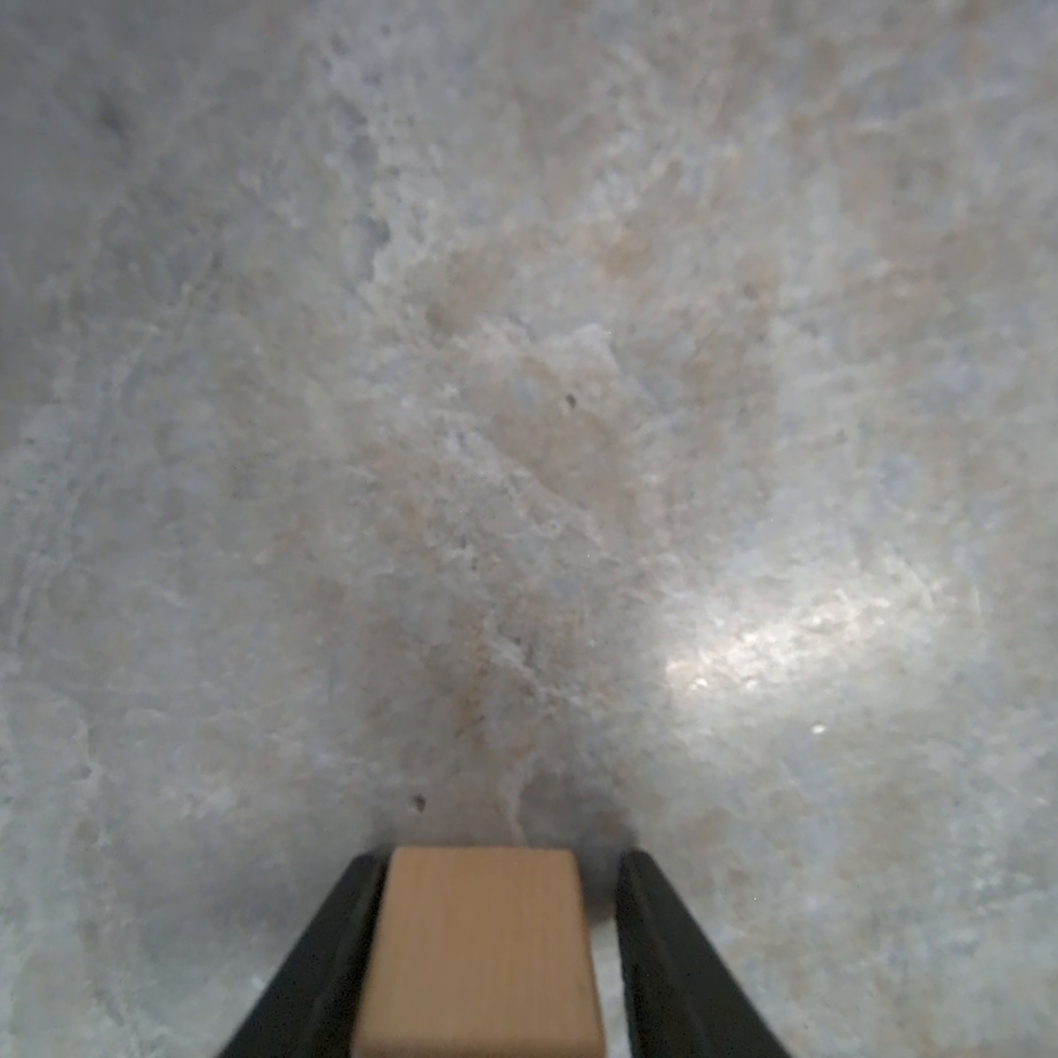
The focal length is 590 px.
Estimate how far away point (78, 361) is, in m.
0.08
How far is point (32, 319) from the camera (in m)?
0.07
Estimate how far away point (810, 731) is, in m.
0.09
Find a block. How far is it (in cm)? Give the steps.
Pixel: (478, 979)
Edges: (371, 952), (590, 952)
Span in pixels = 590 − 371 = 219 px
Physical span ≈ 2.8 cm
Distance from the camera = focal length × physical span / span in pixels = 590 × 2.8 / 219 = 7.5 cm
